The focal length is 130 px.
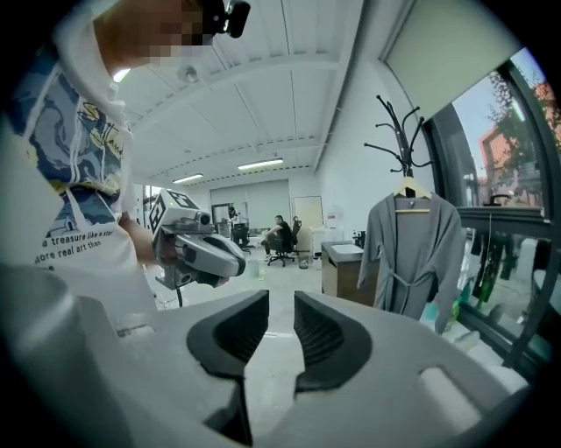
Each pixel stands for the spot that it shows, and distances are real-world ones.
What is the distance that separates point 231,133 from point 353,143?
7.450 feet

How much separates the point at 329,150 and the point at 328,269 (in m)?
2.605

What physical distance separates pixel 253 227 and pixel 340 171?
3.327 metres

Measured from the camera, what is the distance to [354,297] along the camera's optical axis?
38.59 inches

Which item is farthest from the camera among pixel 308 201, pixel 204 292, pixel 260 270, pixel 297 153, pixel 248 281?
pixel 308 201

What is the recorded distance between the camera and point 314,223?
13.197 feet

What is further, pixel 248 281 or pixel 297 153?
pixel 297 153

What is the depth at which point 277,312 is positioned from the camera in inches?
55.71

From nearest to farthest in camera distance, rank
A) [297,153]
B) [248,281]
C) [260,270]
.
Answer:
[248,281]
[260,270]
[297,153]

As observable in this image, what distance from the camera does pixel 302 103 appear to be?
1.652 meters

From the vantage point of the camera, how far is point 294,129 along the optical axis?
7.886ft

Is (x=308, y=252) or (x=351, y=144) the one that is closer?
(x=351, y=144)

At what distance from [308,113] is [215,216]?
4.491 meters

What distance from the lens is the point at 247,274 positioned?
2571 millimetres

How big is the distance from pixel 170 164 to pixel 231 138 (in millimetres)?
2190

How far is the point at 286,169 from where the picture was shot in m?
4.373

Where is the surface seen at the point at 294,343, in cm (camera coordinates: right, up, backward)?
(10.9, -108.1, -94.5)

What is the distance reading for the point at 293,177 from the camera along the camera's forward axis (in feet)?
14.249

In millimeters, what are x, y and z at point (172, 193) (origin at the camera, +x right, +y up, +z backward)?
(-188, 51, -186)

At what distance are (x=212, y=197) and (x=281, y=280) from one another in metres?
4.179

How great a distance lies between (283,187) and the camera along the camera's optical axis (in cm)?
443.0

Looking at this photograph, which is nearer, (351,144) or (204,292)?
(351,144)

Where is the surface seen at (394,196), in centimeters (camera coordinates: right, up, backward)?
(54.1, 13.1, -52.1)
